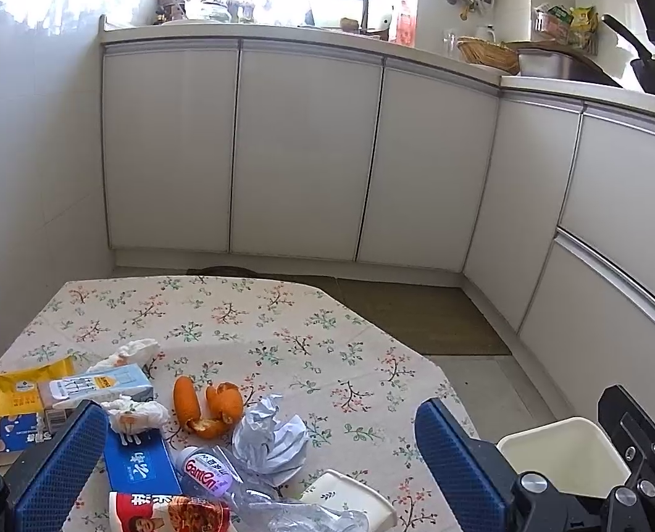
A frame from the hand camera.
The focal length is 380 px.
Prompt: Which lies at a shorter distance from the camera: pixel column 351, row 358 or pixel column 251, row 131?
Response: Pixel column 351, row 358

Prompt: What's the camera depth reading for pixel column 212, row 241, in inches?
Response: 44.8 in

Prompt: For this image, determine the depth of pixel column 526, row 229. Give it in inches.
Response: 38.0 in

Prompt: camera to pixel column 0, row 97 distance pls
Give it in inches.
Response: 17.4 in

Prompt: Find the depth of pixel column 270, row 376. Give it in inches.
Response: 17.3 in

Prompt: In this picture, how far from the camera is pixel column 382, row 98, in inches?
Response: 40.3 in

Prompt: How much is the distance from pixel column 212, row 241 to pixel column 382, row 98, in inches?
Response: 26.4 in

